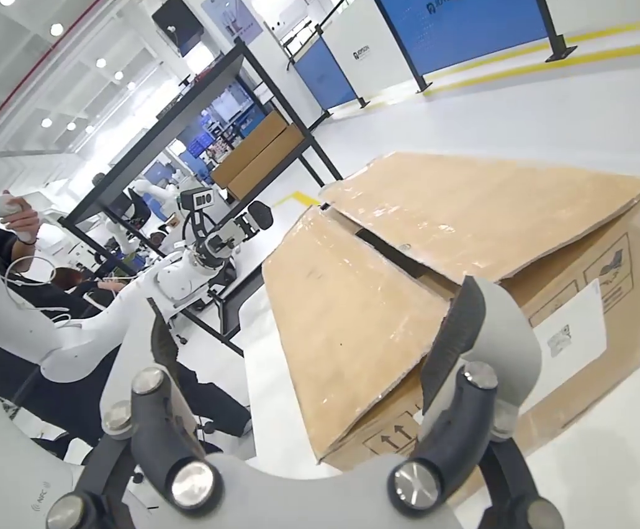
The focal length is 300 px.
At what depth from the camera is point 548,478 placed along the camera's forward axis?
221 mm

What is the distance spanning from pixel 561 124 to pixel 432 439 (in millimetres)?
1902

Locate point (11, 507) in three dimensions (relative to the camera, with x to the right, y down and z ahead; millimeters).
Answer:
(-327, 257, 278)

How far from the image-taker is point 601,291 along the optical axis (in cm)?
17.3

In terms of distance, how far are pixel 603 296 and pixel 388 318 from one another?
0.432ft

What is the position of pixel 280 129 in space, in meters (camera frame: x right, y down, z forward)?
(-0.135, -0.427, 0.975)

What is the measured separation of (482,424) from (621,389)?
0.271 m

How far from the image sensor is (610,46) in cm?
151.9

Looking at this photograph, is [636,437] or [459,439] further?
[636,437]

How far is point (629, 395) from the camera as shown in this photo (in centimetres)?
21.9

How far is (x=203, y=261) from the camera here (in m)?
0.594

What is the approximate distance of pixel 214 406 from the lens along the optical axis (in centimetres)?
112.1

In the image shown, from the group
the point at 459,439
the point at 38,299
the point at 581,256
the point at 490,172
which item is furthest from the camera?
the point at 38,299

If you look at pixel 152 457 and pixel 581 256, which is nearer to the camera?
pixel 152 457

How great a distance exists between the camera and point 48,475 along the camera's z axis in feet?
1.081

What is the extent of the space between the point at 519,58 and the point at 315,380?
2898 millimetres

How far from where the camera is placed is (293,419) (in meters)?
0.439

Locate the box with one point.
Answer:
[365,306]
